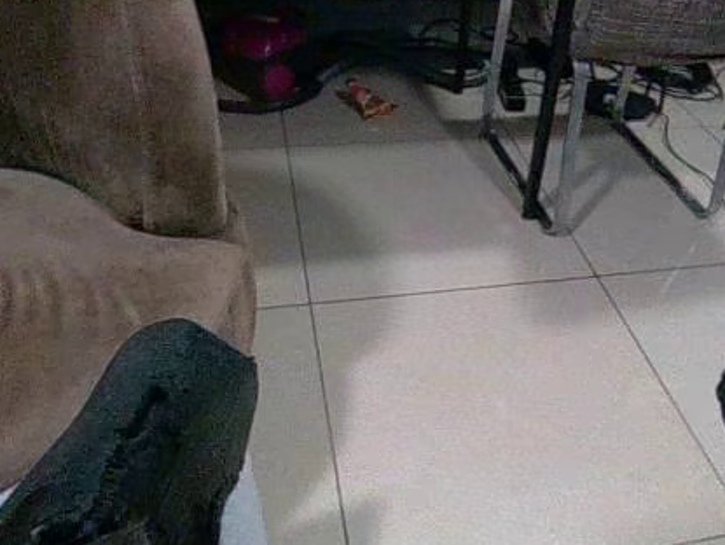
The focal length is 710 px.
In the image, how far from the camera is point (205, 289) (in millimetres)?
732

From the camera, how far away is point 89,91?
0.732m

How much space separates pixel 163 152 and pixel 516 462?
606 millimetres

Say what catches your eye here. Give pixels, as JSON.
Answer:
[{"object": "snack wrapper", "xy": [367, 100]}]

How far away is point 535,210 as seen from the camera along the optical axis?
1385mm

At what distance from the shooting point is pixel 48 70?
2.519ft

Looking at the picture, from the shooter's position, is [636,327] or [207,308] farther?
[636,327]

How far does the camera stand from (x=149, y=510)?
0.222 ft

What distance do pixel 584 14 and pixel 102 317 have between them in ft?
2.824

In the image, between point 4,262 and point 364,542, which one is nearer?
point 4,262

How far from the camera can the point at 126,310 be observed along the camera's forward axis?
0.681m

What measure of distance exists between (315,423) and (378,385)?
0.378 feet

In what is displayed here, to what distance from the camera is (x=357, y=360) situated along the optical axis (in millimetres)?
1123

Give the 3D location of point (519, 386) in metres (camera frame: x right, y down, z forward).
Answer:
(0.240, 0.176, 1.064)

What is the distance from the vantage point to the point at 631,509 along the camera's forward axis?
2.944 ft

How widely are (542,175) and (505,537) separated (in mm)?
813

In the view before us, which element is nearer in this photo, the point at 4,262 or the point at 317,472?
the point at 4,262

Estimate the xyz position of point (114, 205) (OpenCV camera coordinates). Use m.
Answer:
(-0.260, -0.070, 0.784)
